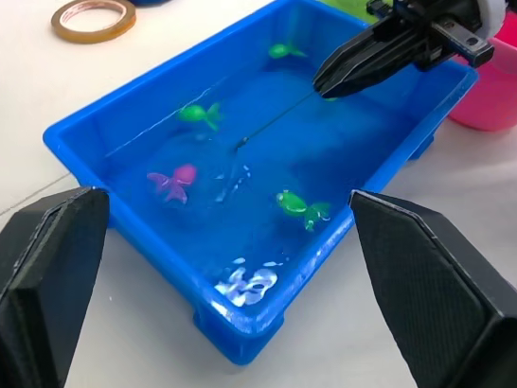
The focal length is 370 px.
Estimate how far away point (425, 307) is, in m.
0.07
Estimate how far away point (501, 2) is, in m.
0.22
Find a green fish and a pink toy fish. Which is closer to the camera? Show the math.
Green fish: pixel (194, 114), depth ≈ 32.9 cm
Pink toy fish: pixel (183, 177), depth ≈ 29.7 cm
Compare the depths: 29.7 < 32.9
Closer: pink toy fish
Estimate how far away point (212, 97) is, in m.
0.35
